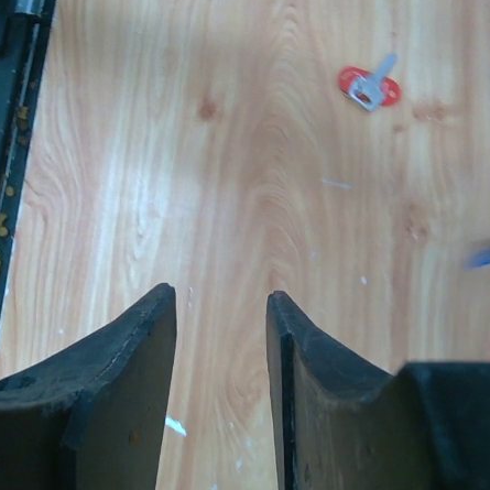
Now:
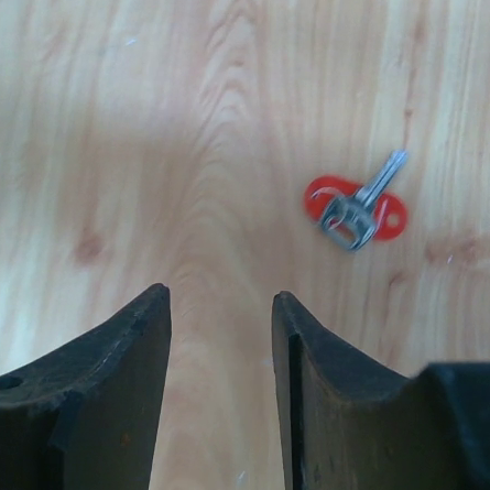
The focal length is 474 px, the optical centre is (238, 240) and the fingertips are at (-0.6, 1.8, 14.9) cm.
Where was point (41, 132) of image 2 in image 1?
[175, 42]
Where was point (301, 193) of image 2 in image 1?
[335, 77]
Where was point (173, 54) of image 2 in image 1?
out of view
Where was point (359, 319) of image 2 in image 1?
[378, 154]
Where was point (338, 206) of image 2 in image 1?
[358, 85]
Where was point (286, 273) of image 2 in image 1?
[331, 125]
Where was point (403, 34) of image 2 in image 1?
out of view
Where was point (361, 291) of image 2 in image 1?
[377, 136]
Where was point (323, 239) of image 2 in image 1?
[351, 104]
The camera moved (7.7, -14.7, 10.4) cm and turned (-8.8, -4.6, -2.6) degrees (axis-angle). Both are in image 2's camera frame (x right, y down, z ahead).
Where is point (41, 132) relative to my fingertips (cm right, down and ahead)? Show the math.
Same point in image 1: (175, 42)
Lens distortion: small
With the camera's turn undone = (175, 42) rotated by (8.8, 4.6, 2.6) degrees = (221, -50)
Parallax in y = -50 − 132 = -182 px
Pixels from centre = -50 − 240 = -290 px
Depth = (focal length × move down − pixels from centre × move ahead) ÷ parallax = (474 × (-14.7) − (-290) × 10.4) ÷ (-182) = (-6967.8 − (-3016)) ÷ (-182) = -3951.8 ÷ (-182) = 21.7 cm
Right of the camera = (x − centre x) × depth ÷ focal length = (41 − 238) × 21.7 ÷ 474 = -9.0 cm
Down from the camera = (y − centre y) × depth ÷ focal length = (132 − 240) × 21.7 ÷ 474 = -4.9 cm
From the fingertips = (right, down, depth) − fingertips = (-9.0, -4.9, 21.7) − (-0.6, 1.8, 14.9) = (-8.4, -6.7, 6.8) cm
Between the fingers? no
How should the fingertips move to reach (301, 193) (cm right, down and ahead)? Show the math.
Same point in image 1: (335, 77)
Lens distortion: small
With the camera's turn undone = (335, 77) rotated by (8.8, 4.6, 2.6) degrees = (393, -8)
Parallax in y = -8 − 193 = -201 px
Pixels from centre = -8 − 240 = -248 px
Depth = (focal length × move down − pixels from centre × move ahead) ÷ parallax = (474 × (-14.7) − (-248) × 10.4) ÷ (-201) = (-6967.8 − (-2579.2)) ÷ (-201) = -4388.6 ÷ (-201) = 21.8 cm
Right of the camera = (x − centre x) × depth ÷ focal length = (301 − 238) × 21.8 ÷ 474 = 2.9 cm
Down from the camera = (y − centre y) × depth ÷ focal length = (193 − 240) × 21.8 ÷ 474 = -2.2 cm
From the fingertips = (right, down, depth) − fingertips = (2.9, -2.2, 21.8) − (-0.6, 1.8, 14.9) = (3.5, -4.0, 6.9) cm
Between the fingers? no
